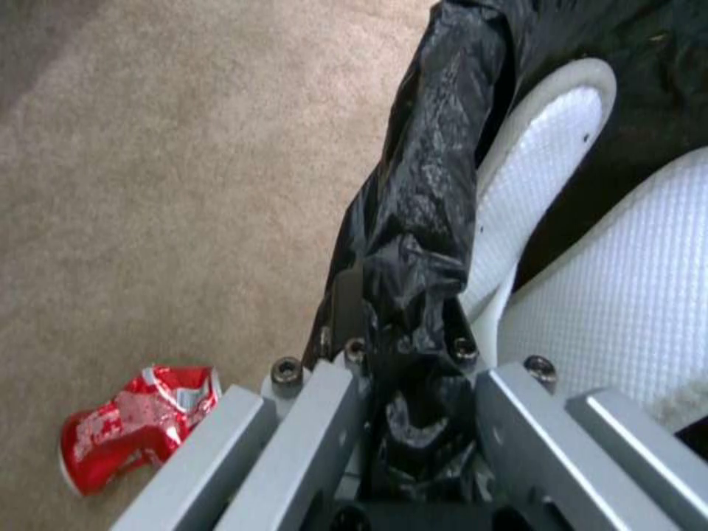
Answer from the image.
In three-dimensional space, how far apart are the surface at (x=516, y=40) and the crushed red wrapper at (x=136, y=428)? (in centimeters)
33.5
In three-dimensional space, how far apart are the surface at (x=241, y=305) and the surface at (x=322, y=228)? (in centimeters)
12.5
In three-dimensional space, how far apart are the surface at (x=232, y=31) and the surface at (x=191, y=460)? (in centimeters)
58.9
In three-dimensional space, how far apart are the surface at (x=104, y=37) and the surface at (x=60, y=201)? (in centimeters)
20.8
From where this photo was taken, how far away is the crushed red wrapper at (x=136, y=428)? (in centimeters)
29.9
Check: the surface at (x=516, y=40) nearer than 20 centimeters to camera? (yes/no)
yes
